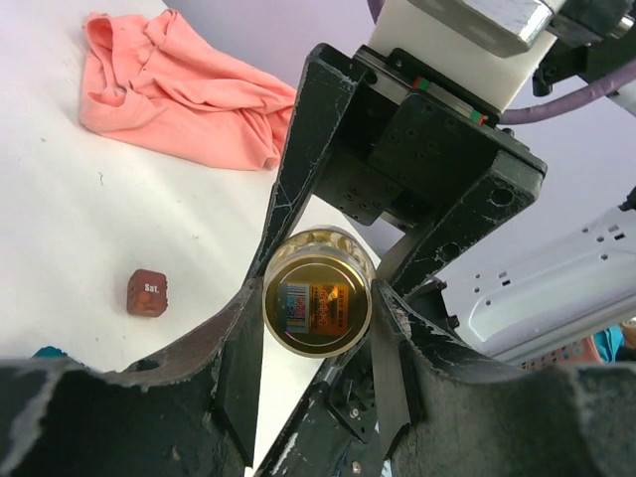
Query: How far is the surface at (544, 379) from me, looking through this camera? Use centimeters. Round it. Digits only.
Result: 3
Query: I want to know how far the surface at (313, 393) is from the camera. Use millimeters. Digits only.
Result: 421
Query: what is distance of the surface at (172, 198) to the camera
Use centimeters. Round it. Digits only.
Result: 44
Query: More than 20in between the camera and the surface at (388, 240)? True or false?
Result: True
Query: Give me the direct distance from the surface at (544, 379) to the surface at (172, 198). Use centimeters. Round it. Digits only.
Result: 45
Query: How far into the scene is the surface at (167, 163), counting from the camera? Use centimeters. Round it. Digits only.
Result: 47
